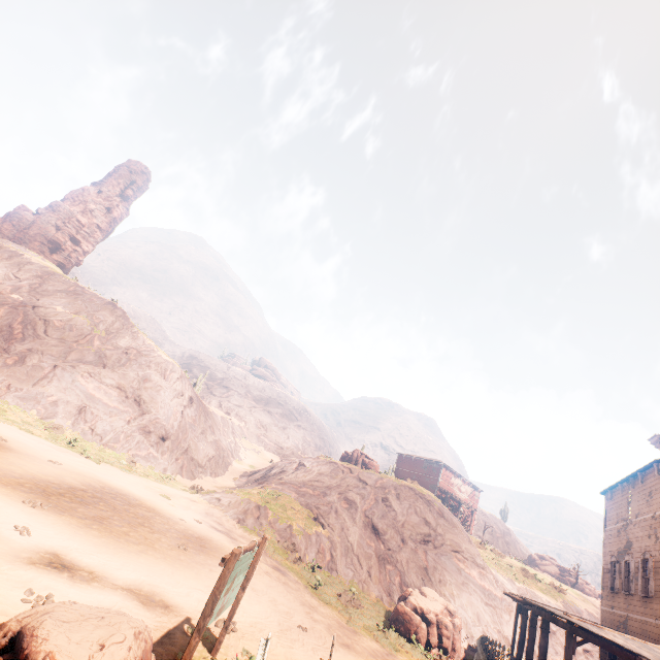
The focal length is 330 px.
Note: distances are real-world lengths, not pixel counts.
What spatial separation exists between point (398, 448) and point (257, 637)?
76264mm

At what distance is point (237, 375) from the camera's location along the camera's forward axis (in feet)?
228

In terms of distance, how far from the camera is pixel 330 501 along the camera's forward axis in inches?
1080

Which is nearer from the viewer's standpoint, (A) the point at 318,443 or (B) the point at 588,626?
(B) the point at 588,626

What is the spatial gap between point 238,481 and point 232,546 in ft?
67.0

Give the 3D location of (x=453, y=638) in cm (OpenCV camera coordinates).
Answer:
(592, 1484, 1586)

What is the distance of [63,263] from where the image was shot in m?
54.1

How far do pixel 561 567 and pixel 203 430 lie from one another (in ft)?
193

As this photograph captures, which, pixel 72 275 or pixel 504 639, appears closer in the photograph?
pixel 504 639

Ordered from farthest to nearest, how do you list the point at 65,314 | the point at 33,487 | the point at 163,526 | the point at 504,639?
the point at 65,314, the point at 504,639, the point at 163,526, the point at 33,487

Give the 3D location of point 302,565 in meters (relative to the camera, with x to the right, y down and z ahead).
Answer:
(-1.61, 13.85, 19.39)

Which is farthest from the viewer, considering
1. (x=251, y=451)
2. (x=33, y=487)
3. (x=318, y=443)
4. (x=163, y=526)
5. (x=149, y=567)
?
(x=318, y=443)

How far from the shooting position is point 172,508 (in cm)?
1838

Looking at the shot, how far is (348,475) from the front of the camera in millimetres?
31531

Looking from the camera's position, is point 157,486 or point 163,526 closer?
point 163,526

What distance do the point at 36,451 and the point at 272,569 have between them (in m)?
13.1

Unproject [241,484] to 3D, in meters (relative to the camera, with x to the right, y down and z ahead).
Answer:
(-9.16, 16.02, 34.28)

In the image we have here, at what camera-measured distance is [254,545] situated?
7160 millimetres

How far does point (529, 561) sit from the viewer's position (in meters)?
55.2

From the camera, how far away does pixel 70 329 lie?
31.1m

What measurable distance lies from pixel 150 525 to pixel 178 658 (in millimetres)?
8760

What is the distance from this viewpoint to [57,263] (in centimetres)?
5372

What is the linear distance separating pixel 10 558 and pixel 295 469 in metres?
28.4
